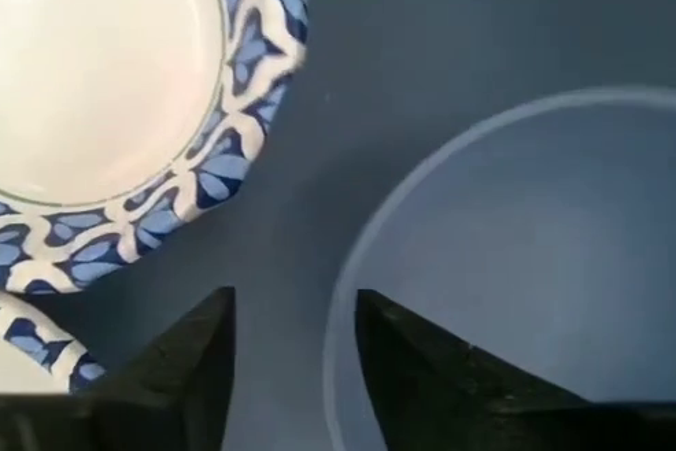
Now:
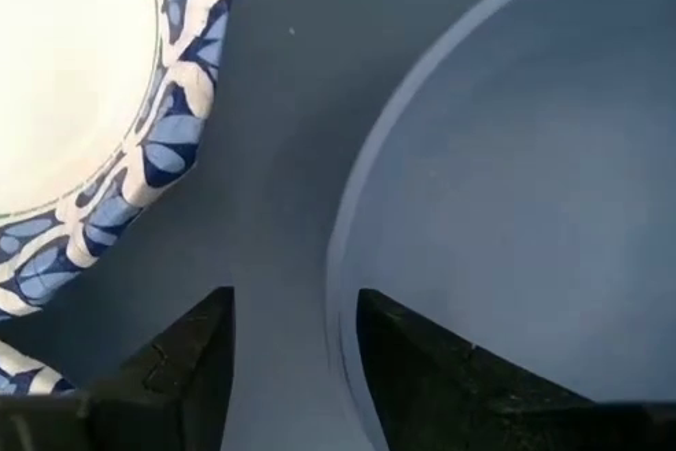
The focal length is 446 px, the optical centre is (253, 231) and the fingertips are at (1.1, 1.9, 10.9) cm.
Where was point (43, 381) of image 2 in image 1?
[71, 352]
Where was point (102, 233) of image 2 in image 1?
[150, 237]
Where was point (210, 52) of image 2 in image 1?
[267, 112]
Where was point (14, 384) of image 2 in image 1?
[46, 350]
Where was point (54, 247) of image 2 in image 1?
[106, 241]
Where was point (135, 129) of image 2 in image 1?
[185, 156]
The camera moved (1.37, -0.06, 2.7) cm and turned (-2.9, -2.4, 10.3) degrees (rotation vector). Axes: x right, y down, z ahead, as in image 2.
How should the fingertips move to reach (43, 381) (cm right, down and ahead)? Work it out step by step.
In image 1: (71, 352)
Lens distortion: small
Corrected for the turn = (71, 352) rotated by (2.9, 2.4, -10.3) degrees = (116, 354)
Parallax in x = 116 - 43 = 73 px
Pixels from centre = 116 - 253 = -137 px
Depth = (focal length * move right - pixels from centre * move ahead) / parallax = (446 * 1.37 - (-137) * 2.7) / 73 = (611.02 - (-369.9)) / 73 = 980.92 / 73 = 13.4 cm
Right of the camera = (x - centre x) * depth / focal length = (43 - 253) * 13.4 / 446 = -6.3 cm
Down from the camera = (y - centre y) * depth / focal length = (381 - 231) * 13.4 / 446 = 4.5 cm
From the fingertips = (right, down, depth) - fingertips = (-6.3, 4.5, 13.4) - (1.1, 1.9, 10.9) = (-7.4, 2.6, 2.5) cm
Between the fingers? no
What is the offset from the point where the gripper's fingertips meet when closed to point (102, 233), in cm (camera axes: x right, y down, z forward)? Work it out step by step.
In image 1: (150, 237)
Lens distortion: small
Corrected for the turn = (150, 237) rotated by (2.9, 2.4, -10.3) degrees = (170, 231)
Parallax in x = 170 - 102 = 68 px
Pixels from centre = 170 - 253 = -83 px
Depth = (focal length * move right - pixels from centre * move ahead) / parallax = (446 * 1.37 - (-83) * 2.7) / 68 = (611.02 - (-224.1)) / 68 = 835.12 / 68 = 12.3 cm
Right of the camera = (x - centre x) * depth / focal length = (102 - 253) * 12.3 / 446 = -4.2 cm
Down from the camera = (y - centre y) * depth / focal length = (233 - 231) * 12.3 / 446 = 0.1 cm
From the fingertips = (right, down, depth) - fingertips = (-4.2, 0.1, 12.3) - (1.1, 1.9, 10.9) = (-5.3, -1.8, 1.4) cm
Between the fingers? no
